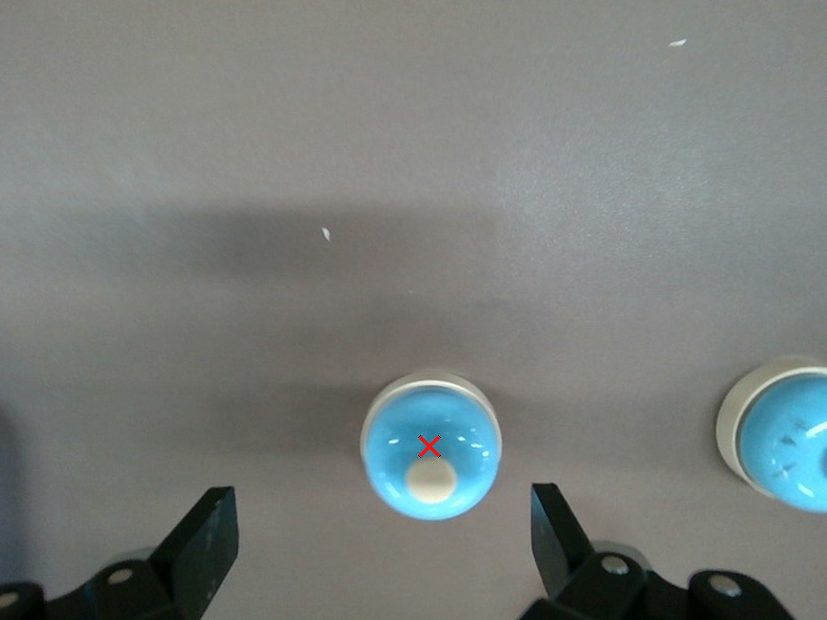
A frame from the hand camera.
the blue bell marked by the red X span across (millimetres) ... 59
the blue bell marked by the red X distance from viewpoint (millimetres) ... 200
